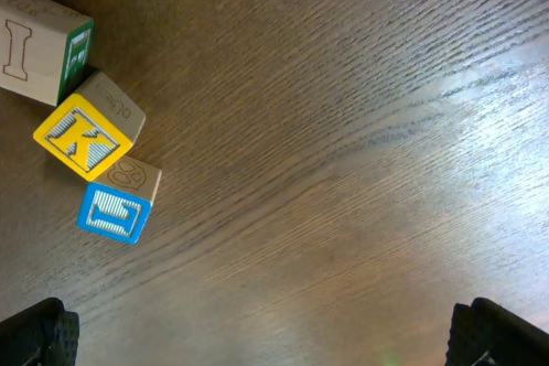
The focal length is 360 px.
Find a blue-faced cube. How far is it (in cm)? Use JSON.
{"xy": [117, 205], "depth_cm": 16.8}
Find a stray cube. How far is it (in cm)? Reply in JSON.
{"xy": [31, 34], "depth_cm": 12.3}
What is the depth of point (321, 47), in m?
0.160
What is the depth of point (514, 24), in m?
0.157
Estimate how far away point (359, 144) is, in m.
0.189
